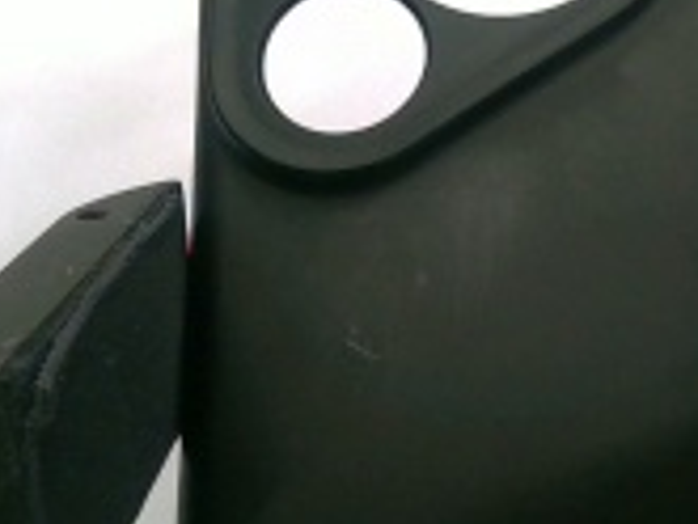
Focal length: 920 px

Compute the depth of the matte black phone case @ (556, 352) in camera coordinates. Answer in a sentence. Its depth is about 9.0 cm.
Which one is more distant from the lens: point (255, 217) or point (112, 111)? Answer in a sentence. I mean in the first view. Point (112, 111) lies farther out.
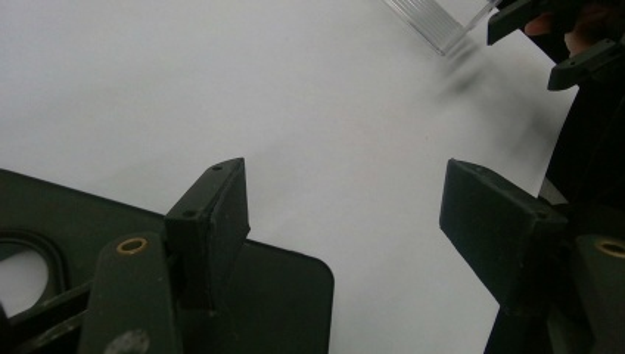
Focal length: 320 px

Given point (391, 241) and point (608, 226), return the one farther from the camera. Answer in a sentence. Point (608, 226) lies farther out.
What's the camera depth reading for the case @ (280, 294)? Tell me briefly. Roughly 15.1 cm from the viewpoint.
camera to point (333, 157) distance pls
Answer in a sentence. I'd say 21.7 cm.
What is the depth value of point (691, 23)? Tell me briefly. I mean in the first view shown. Somewhere near 9.6 cm.
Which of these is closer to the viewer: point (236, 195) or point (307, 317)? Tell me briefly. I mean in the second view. Point (236, 195), I think.
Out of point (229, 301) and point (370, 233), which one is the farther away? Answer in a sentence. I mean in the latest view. Point (370, 233) is further.
